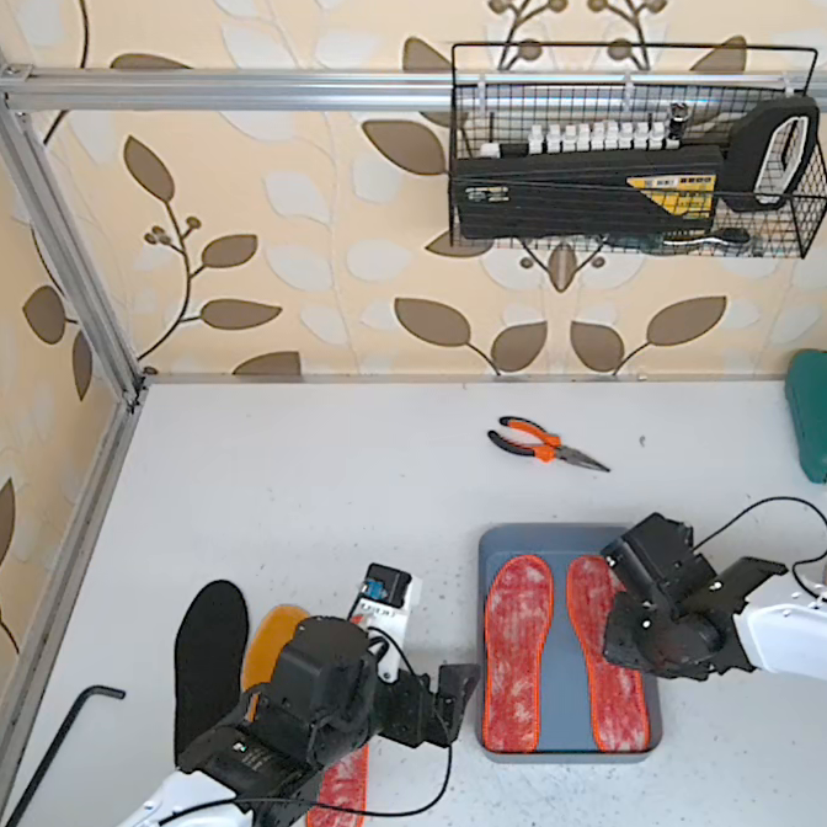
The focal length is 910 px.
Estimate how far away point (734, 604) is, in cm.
66.5
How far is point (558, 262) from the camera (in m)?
1.12
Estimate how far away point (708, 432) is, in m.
1.16
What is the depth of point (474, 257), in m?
1.11
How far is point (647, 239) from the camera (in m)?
0.90
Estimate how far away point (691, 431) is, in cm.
116.7
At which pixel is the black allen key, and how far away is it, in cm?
(87, 689), 94.6 cm
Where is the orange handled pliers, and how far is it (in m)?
(549, 448), 1.140 m
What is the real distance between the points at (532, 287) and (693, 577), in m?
0.53
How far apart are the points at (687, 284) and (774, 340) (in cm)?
15.7
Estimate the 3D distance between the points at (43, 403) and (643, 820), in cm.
82.3
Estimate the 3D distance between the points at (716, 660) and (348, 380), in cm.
73.7
